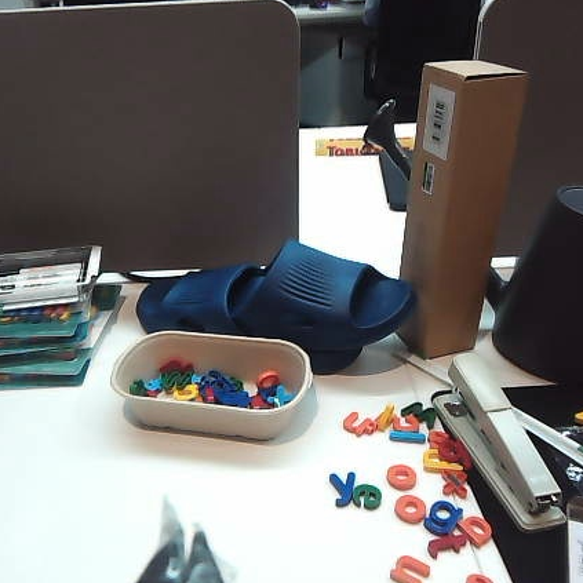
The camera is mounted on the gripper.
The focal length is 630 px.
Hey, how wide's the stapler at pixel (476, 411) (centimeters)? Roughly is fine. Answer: About 5 cm.
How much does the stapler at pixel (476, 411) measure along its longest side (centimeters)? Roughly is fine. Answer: About 15 cm.
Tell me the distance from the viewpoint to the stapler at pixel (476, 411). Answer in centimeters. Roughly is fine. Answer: About 54 cm.
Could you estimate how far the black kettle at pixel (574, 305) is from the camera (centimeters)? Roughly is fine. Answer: About 61 cm.
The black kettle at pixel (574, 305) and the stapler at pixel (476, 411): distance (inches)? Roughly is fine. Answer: About 7 in.
